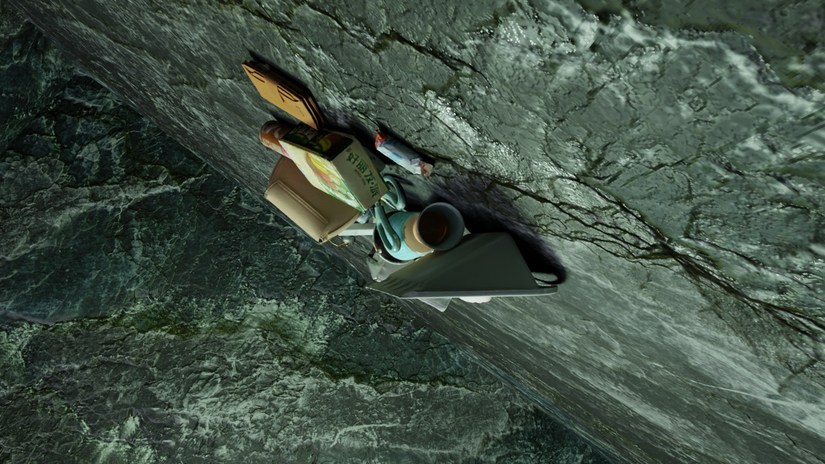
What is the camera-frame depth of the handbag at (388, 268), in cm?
142.0
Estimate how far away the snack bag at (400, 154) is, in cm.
85.3
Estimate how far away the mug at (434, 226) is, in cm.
100.8
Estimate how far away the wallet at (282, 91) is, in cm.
97.5
